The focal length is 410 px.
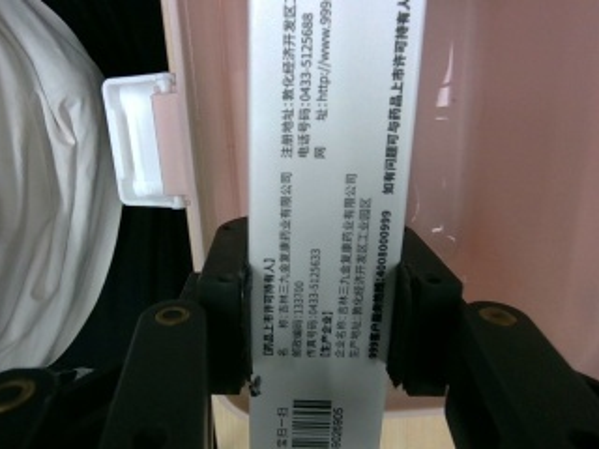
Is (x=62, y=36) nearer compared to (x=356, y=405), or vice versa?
(x=356, y=405)

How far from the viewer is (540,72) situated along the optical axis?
195 mm

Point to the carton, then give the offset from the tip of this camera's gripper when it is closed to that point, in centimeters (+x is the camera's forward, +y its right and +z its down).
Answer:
(330, 141), offset (-5.0, 0.2, -1.9)

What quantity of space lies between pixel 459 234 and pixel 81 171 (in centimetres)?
26.5

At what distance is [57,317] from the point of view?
0.308 meters

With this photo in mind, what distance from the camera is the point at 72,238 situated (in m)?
0.293

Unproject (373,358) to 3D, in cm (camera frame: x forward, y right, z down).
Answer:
(7.5, 1.3, 2.4)

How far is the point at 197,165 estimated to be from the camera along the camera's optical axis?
13.1 centimetres

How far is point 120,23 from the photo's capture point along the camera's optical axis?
29.0 cm

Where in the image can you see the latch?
[146,141]

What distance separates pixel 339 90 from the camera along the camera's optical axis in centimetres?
6.1

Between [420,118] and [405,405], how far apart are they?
0.167 meters

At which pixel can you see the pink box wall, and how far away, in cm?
[526, 141], 20.7 cm

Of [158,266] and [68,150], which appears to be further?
[158,266]

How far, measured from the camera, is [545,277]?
0.193 m

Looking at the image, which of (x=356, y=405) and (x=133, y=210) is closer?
(x=356, y=405)

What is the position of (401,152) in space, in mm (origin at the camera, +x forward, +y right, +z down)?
(64, 16, -11)

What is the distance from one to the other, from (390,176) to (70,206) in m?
0.283

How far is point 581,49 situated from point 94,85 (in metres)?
0.280

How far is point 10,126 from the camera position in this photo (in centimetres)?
24.4
